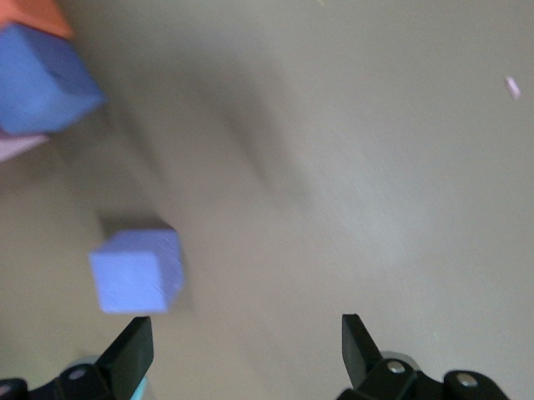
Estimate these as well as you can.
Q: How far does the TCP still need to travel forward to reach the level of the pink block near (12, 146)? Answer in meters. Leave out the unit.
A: 0.140
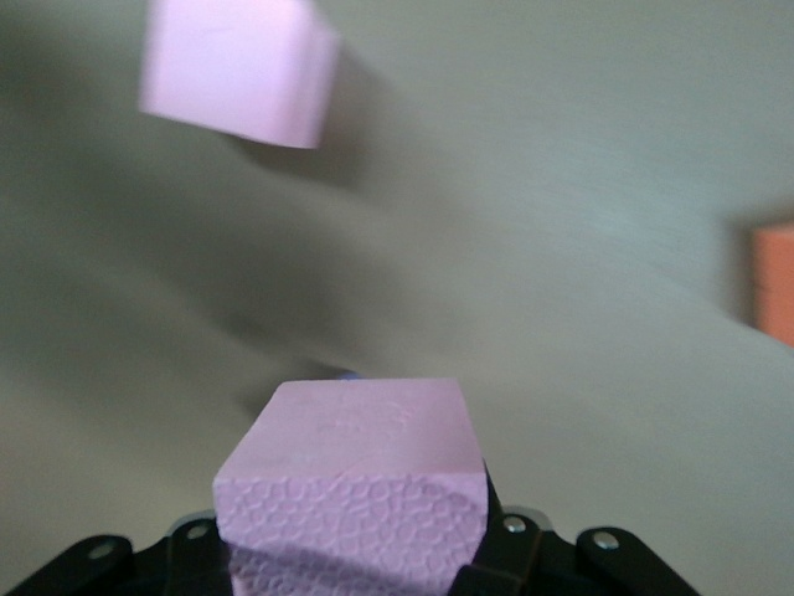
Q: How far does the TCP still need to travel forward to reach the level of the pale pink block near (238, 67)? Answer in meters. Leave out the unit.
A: 0.060
